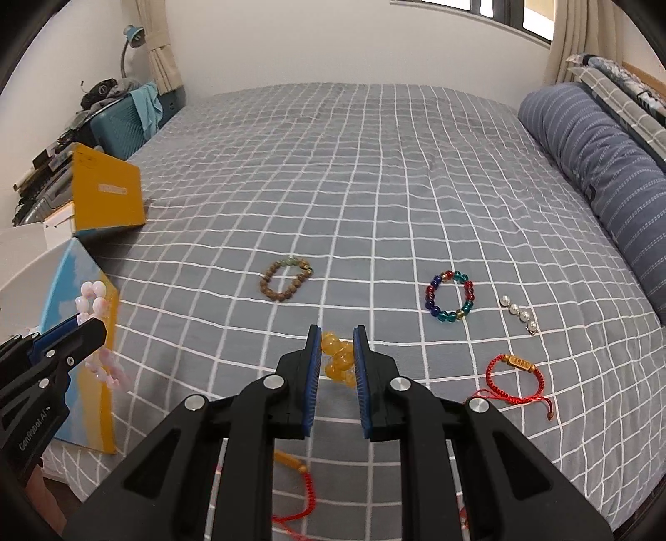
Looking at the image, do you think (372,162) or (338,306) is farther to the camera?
(372,162)

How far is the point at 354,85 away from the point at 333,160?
0.588 metres

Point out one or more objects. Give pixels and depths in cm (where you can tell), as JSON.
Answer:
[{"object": "amber bead bracelet", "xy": [339, 360]}, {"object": "grey checked bed", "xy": [375, 187], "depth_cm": 41.8}, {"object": "red cord bracelet", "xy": [516, 375]}]

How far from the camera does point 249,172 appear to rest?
0.481 meters

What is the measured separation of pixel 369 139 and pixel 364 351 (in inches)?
23.27

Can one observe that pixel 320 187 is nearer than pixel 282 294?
No

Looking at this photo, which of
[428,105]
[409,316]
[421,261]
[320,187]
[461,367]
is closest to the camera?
[461,367]

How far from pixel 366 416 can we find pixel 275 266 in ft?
0.815

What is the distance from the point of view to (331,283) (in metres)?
0.279

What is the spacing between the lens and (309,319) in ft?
0.815

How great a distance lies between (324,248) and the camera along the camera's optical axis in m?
0.318

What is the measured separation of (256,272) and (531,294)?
0.342 meters

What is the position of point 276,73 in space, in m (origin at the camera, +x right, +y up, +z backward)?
(-0.266, 0.833, -0.819)

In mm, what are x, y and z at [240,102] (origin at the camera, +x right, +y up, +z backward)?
(-385, 650, -783)

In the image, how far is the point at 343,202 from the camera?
15.32 inches

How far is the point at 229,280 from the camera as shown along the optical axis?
284 mm

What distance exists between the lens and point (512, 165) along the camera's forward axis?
0.509 meters

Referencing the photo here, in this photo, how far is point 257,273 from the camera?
0.955ft
